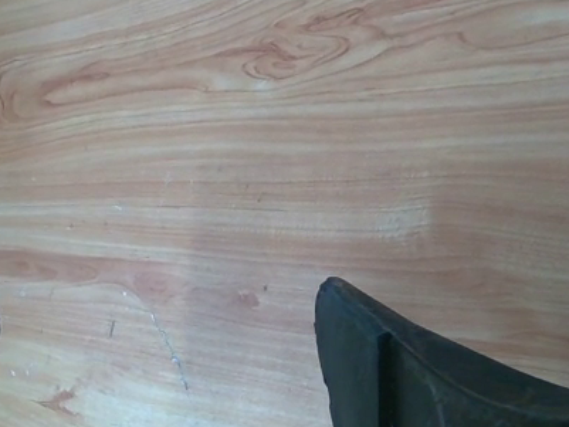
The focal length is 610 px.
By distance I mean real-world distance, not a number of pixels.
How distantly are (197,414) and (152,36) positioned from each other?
0.576 ft

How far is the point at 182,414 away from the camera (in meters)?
0.246

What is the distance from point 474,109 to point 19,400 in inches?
9.59

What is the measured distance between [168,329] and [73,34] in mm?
169

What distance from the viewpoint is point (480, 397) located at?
7.7 centimetres

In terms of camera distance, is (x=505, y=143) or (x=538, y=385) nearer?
(x=538, y=385)

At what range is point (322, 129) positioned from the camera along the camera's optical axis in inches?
9.48

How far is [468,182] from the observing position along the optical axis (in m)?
0.215

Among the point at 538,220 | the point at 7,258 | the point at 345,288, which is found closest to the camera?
the point at 345,288

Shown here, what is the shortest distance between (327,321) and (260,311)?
0.104 metres

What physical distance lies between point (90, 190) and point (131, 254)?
43mm

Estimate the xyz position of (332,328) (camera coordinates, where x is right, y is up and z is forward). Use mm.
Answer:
(10, -25, 134)

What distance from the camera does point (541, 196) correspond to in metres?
0.205

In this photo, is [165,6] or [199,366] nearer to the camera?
[199,366]

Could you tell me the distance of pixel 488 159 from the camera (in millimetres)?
214

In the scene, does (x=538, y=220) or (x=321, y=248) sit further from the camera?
(x=321, y=248)

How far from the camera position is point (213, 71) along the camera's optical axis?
0.880 ft

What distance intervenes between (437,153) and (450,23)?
0.047 meters

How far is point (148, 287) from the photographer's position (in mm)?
264

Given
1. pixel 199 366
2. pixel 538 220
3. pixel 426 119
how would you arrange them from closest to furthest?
pixel 538 220 < pixel 426 119 < pixel 199 366

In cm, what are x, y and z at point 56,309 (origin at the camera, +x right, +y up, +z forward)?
(-11.2, -4.8, 28.6)

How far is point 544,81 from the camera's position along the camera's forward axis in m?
0.211

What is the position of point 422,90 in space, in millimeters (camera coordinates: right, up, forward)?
(47, 44, 227)
